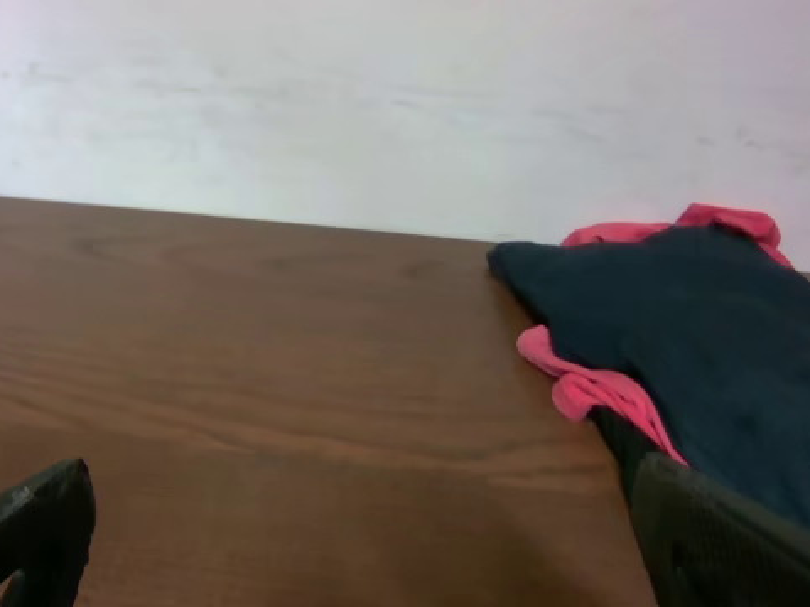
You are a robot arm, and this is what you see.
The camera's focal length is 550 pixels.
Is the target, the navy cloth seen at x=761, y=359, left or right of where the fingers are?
Right, as far as I can tell.
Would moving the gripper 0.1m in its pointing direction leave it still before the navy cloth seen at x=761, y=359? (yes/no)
yes
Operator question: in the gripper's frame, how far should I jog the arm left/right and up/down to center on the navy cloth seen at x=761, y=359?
Move the gripper 0.262m to the right and 0.111m down.
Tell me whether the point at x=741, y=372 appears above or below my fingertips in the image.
The point at x=741, y=372 appears above the fingertips in the image.
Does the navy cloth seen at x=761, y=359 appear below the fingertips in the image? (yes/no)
No.
